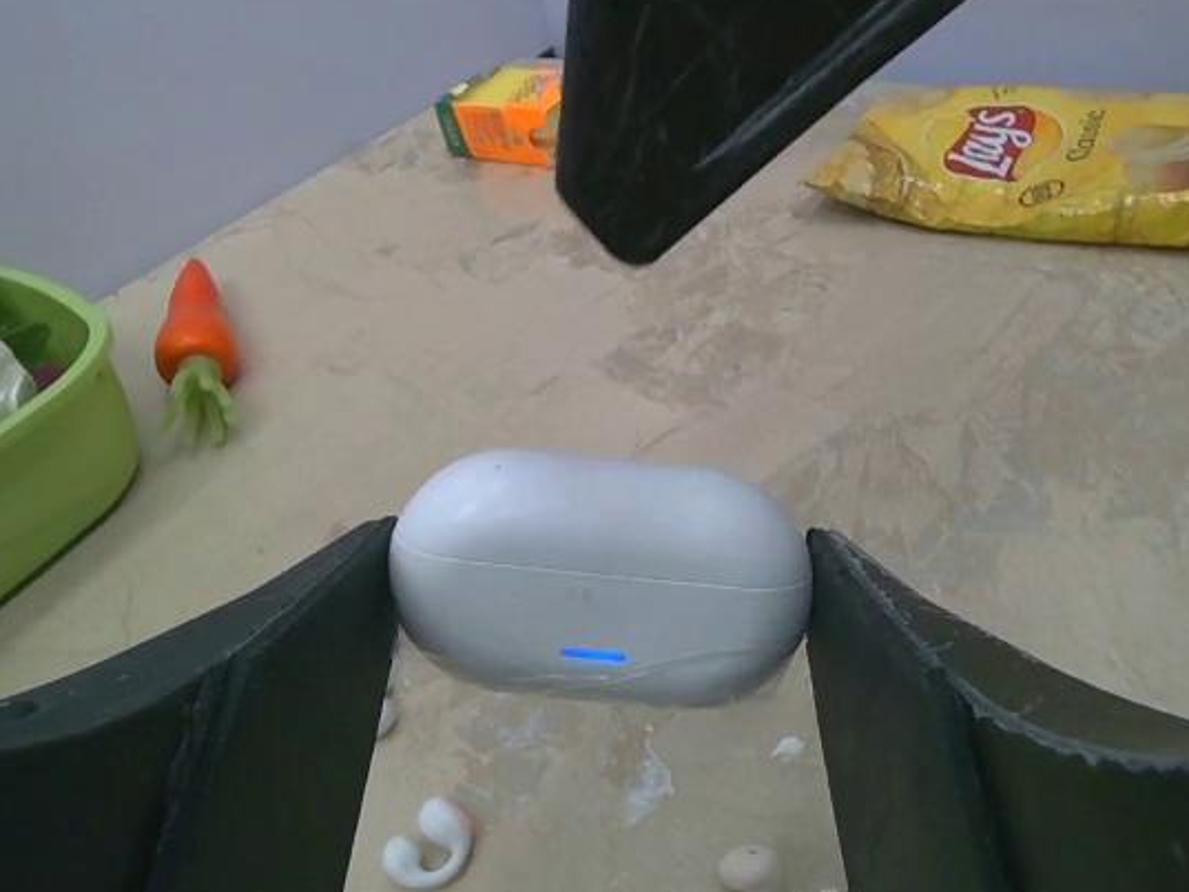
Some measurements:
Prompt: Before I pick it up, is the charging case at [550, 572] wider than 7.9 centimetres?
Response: no

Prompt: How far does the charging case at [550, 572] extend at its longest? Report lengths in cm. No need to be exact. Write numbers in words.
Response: six centimetres

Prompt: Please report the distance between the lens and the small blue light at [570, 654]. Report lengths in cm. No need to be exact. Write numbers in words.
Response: thirteen centimetres

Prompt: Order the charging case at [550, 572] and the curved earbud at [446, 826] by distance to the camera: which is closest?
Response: the charging case

